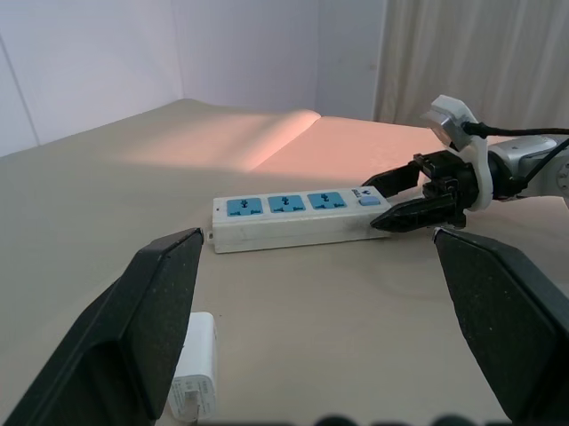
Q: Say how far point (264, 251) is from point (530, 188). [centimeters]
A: Straight line: 26.9 centimeters.
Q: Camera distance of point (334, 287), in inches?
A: Looks like 11.7 inches.
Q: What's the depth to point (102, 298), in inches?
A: Around 2.6 inches.
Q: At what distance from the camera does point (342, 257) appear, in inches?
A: Somewhere near 13.1 inches.
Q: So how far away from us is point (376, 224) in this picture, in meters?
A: Roughly 0.339 meters.
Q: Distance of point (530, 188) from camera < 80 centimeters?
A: yes
